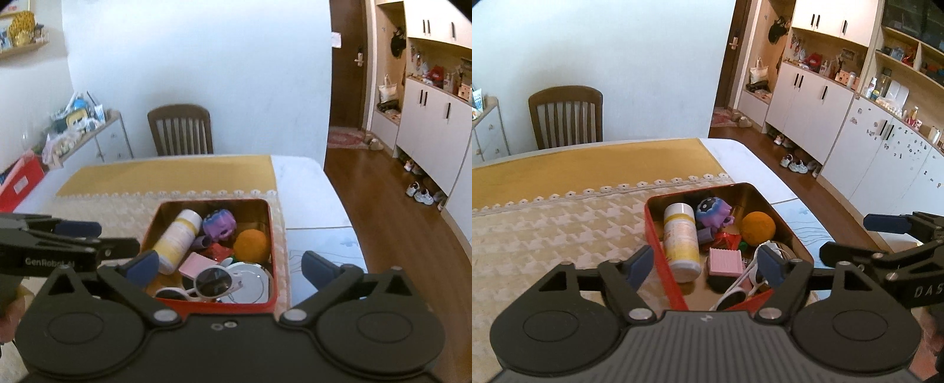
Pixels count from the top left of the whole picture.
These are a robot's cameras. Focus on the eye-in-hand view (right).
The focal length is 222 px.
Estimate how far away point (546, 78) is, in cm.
75.3
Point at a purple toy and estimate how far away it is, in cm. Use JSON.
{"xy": [713, 211], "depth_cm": 31.5}
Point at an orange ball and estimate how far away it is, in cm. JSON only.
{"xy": [758, 228], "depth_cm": 30.5}
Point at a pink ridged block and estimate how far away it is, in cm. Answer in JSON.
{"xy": [726, 261], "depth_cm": 27.6}
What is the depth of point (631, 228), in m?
0.329
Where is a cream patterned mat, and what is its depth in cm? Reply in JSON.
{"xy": [546, 233], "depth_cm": 28.1}
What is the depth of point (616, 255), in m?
0.288
